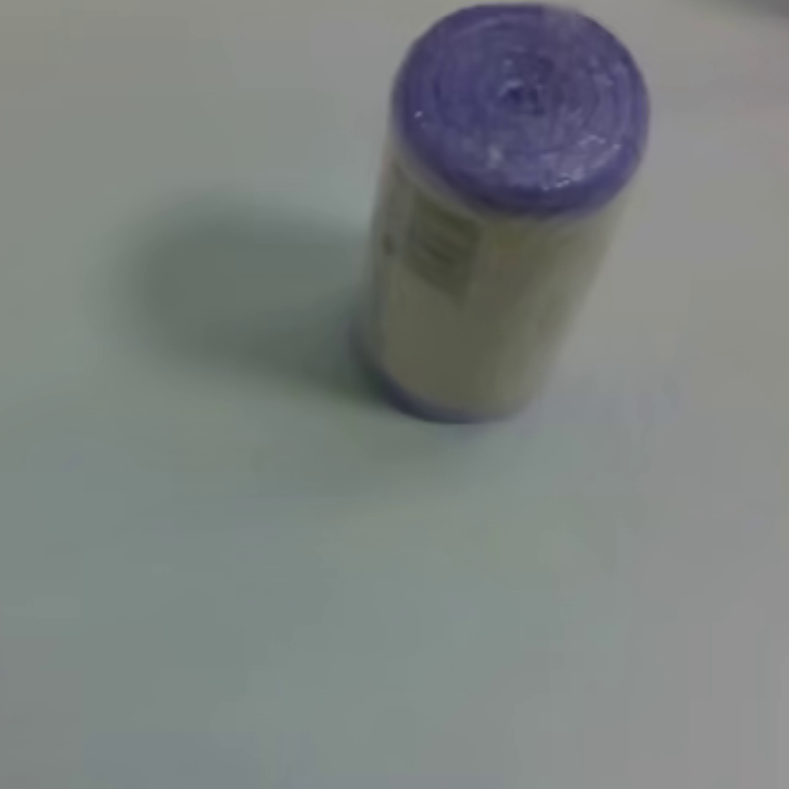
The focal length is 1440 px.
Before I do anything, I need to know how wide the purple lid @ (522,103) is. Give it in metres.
approximately 0.061 m
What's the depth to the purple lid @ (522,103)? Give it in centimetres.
approximately 35.2 cm
